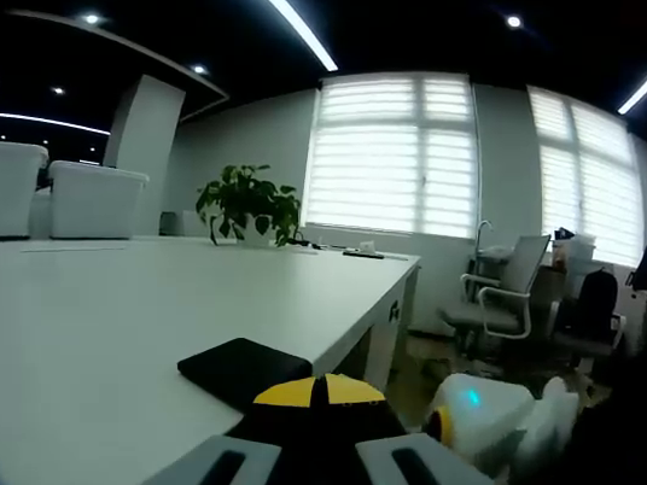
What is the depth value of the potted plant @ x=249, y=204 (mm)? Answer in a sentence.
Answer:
From where the picture was taken, the potted plant @ x=249, y=204 is about 901 mm away.
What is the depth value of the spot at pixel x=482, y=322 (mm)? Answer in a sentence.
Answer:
From where the picture was taken, the spot at pixel x=482, y=322 is about 1112 mm away.
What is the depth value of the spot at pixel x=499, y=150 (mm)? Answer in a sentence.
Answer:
From where the picture was taken, the spot at pixel x=499, y=150 is about 1923 mm away.
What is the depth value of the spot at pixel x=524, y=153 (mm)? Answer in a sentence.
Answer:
From where the picture was taken, the spot at pixel x=524, y=153 is about 1810 mm away.
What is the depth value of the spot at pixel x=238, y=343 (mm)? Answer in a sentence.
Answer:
From where the picture was taken, the spot at pixel x=238, y=343 is about 129 mm away.
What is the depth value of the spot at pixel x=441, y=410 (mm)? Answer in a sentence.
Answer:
From where the picture was taken, the spot at pixel x=441, y=410 is about 92 mm away.
